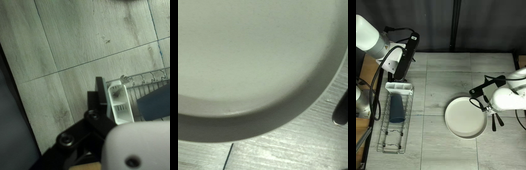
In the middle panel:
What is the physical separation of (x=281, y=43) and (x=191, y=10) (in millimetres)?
84

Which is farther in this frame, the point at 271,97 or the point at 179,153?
the point at 179,153

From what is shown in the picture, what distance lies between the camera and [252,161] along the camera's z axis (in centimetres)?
32.7

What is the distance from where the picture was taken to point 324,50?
273 millimetres

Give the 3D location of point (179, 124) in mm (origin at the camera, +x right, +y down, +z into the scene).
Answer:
(-81, 40, 289)

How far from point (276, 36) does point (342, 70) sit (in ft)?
0.271

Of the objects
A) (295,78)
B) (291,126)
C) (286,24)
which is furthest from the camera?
(291,126)

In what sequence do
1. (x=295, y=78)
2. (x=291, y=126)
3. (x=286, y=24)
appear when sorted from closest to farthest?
(x=286, y=24) → (x=295, y=78) → (x=291, y=126)

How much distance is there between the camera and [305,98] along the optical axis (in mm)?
280

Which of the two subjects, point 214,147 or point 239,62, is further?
point 214,147

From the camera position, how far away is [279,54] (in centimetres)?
27.4

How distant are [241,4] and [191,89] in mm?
98

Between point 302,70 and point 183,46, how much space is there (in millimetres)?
114

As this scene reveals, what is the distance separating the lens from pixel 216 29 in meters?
0.263

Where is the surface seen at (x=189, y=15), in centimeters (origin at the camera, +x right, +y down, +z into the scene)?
(-6.2, -6.0, 25.7)

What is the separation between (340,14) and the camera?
0.255m

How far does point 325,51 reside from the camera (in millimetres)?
272

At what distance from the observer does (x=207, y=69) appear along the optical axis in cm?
27.7

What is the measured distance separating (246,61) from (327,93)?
0.096 meters

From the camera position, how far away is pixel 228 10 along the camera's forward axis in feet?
0.842

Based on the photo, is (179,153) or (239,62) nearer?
(239,62)

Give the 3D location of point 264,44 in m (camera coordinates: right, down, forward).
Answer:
(0.003, -0.039, 0.270)

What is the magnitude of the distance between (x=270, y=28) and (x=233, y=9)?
0.118 feet
